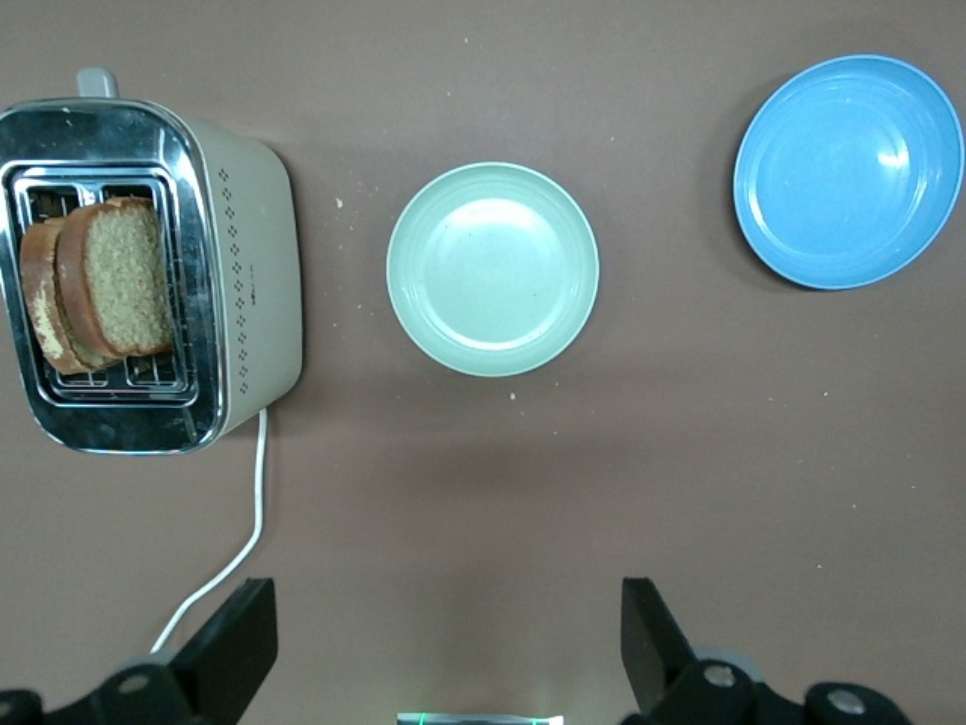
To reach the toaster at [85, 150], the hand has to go left.
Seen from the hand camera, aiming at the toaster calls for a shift up.
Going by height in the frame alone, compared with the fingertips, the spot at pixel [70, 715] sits lower.
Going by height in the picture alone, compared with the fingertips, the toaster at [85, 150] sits higher.
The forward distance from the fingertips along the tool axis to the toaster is 0.24 m.
